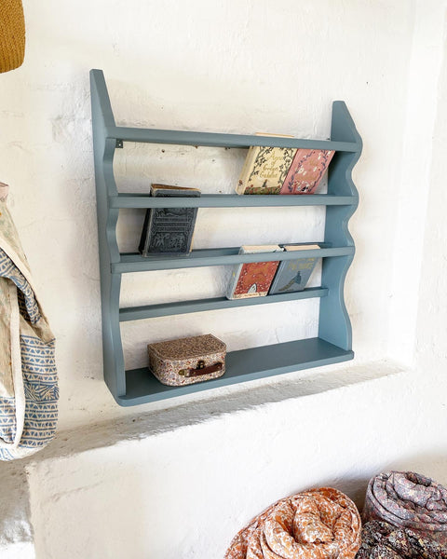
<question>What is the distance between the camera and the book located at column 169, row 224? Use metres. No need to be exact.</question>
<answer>1.79 m, roughly.</answer>
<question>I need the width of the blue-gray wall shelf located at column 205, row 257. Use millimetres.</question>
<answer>Probably around 722 mm.</answer>
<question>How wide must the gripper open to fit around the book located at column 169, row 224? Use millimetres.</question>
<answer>I'd put it at 132 mm.</answer>
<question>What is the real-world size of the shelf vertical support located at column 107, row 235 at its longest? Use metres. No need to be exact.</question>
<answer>It measures roughly 0.83 m.</answer>
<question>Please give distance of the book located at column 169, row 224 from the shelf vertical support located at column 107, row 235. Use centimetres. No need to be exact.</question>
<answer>Somewhere around 17 cm.</answer>
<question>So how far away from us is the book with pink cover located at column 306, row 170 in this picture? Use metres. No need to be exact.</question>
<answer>Maybe 1.96 m.</answer>
